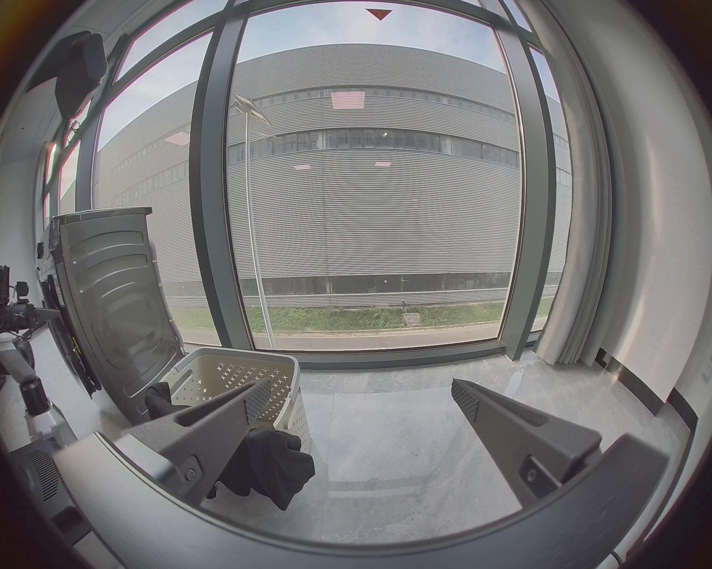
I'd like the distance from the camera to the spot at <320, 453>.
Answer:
Roughly 50.2 centimetres.
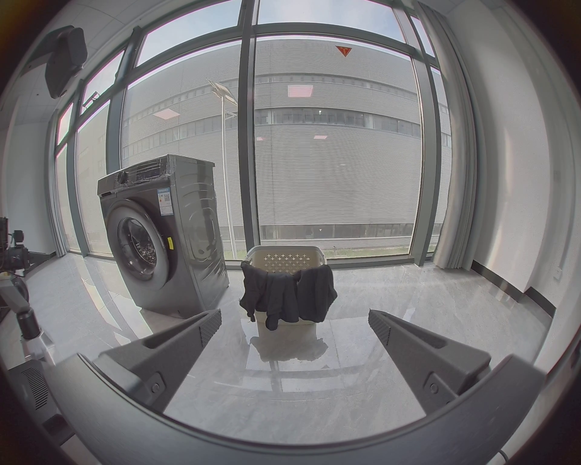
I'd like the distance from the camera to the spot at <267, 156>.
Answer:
Roughly 107.5 centimetres.
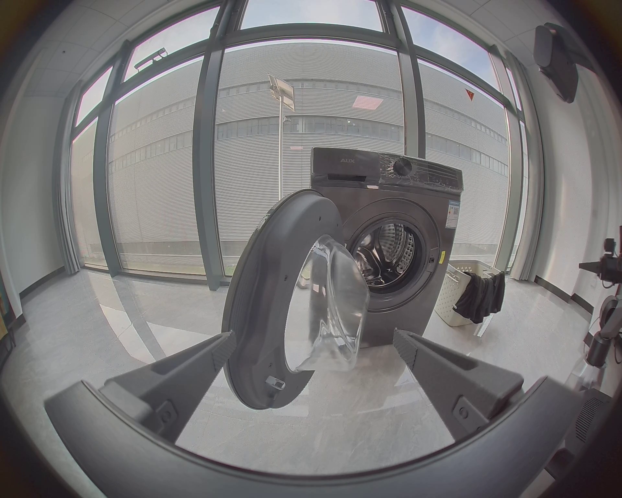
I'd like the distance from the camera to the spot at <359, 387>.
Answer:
Roughly 52.9 centimetres.
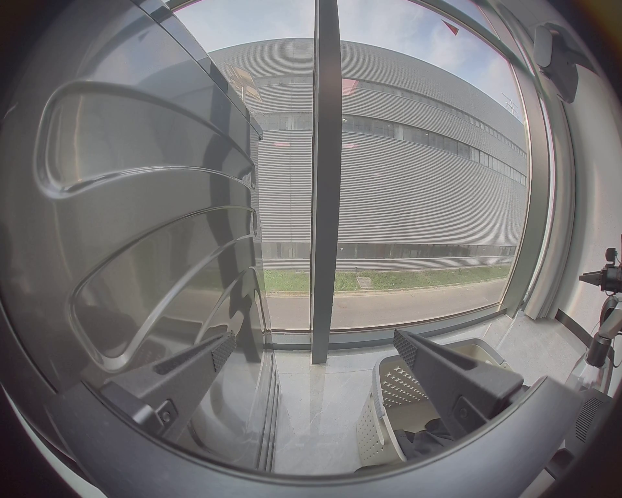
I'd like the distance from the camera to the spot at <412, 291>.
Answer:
Roughly 75.1 centimetres.
